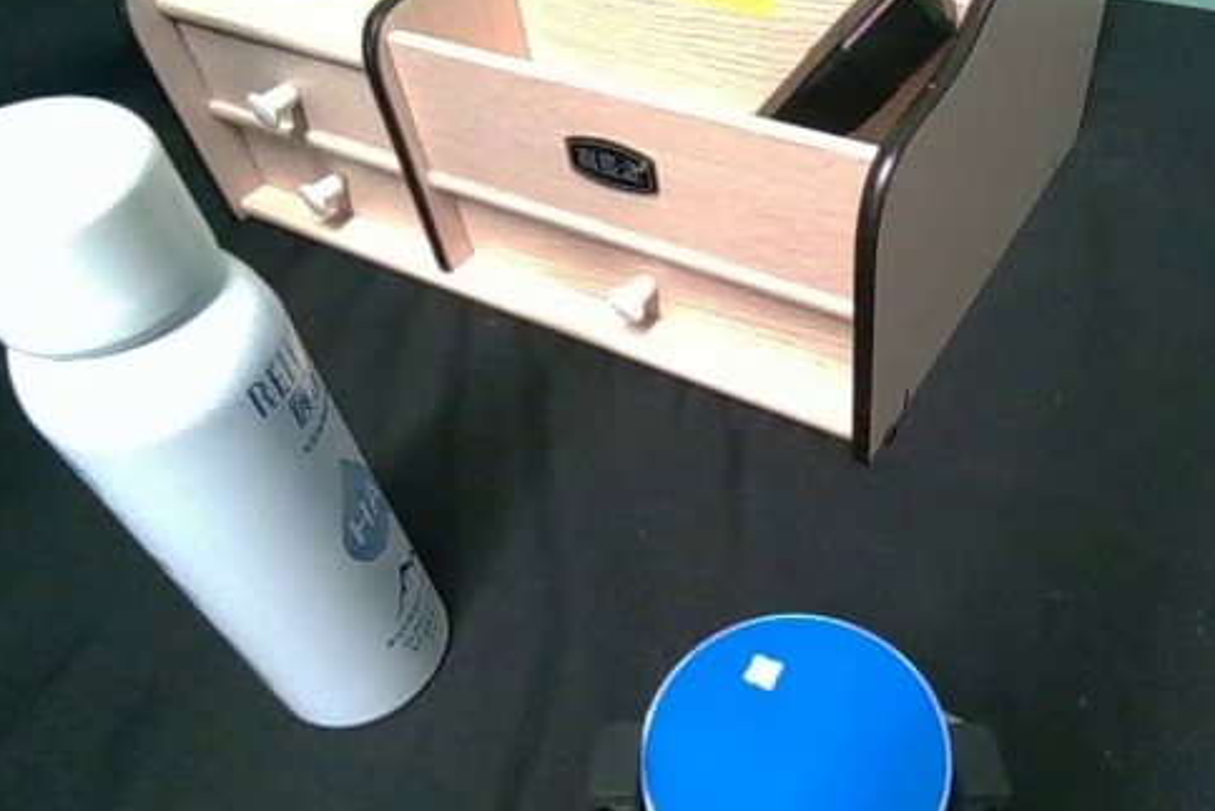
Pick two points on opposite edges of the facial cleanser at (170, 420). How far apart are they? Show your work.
Actual span ≈ 4.3 cm
Edges: (88, 483), (295, 328)
Span in the image = √((295 - 88)² + (483 - 328)²) = 259 px
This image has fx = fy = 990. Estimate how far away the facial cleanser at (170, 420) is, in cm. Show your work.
Distance from the camera = focal length · actual span / span in the image = 990 · 4.3 / 259 = 16.4 cm
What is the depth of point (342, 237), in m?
0.368
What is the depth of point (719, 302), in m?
0.297
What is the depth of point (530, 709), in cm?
24.0
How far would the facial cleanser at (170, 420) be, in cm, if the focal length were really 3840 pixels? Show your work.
Distance from the camera = focal length · actual span / span in the image = 3840 · 4.3 / 259 = 63.8 cm
